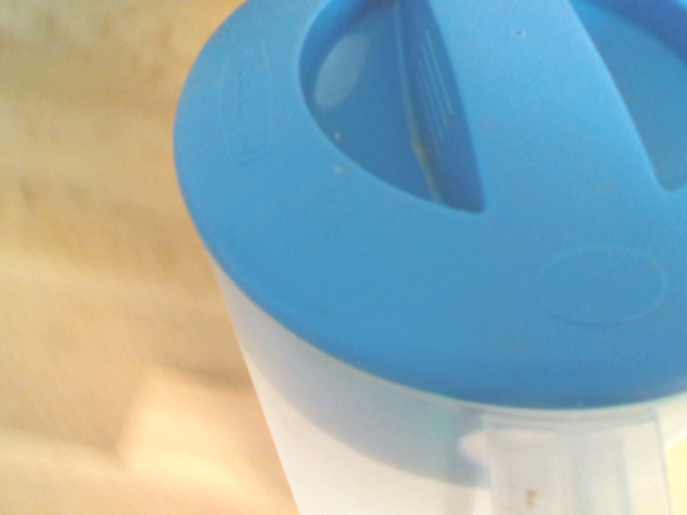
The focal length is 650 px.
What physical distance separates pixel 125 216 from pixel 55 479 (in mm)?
147

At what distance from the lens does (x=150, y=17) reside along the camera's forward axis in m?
0.444

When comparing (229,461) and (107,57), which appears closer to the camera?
(229,461)

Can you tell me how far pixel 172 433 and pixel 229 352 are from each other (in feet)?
0.169

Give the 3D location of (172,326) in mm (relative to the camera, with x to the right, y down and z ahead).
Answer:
(-97, 42, 366)

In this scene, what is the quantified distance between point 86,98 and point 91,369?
17.2cm

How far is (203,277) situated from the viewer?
0.378 meters

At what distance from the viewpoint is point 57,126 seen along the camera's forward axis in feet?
1.314

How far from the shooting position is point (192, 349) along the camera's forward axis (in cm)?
36.2

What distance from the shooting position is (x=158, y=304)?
14.52 inches

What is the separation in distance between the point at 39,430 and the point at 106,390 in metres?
0.038

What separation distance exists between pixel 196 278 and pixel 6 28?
0.697 feet

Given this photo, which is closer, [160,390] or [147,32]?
[160,390]

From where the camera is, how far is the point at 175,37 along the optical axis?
0.440 m

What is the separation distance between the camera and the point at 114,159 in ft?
1.303

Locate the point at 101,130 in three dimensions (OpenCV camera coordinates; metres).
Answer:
(-0.150, -0.075, 0.403)

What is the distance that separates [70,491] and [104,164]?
185 millimetres

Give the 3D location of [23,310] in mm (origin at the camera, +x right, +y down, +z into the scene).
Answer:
(-176, 32, 359)

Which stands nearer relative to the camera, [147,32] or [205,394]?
[205,394]

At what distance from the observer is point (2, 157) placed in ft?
1.277

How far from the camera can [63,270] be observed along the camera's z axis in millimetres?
370
